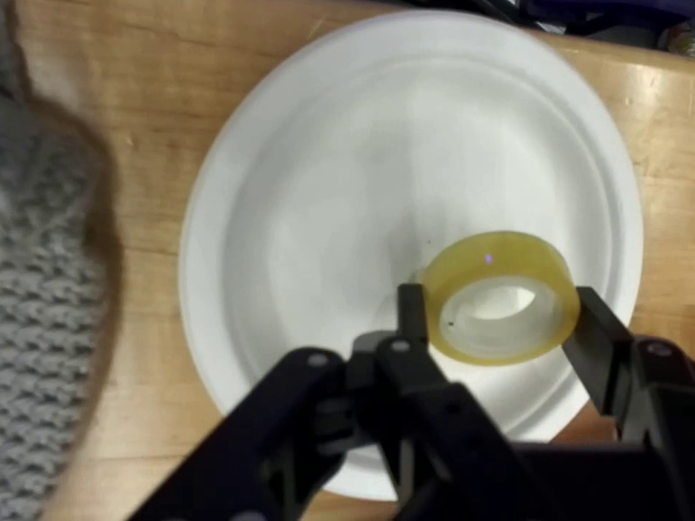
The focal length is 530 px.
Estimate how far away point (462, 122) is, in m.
0.170
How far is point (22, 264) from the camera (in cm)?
13.9
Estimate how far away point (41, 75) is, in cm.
14.7
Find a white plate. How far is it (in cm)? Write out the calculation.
Pixel: (372, 145)
Edge pixels: (181, 243), (622, 141)
Size in pixels = sqrt((622 - 181)^2 + (243 - 141)^2) = 453 px
Real size: about 14.2 cm
Distance from the camera = focal length * real size / size in pixels = 530 * 14.2 / 453 = 16.6 cm
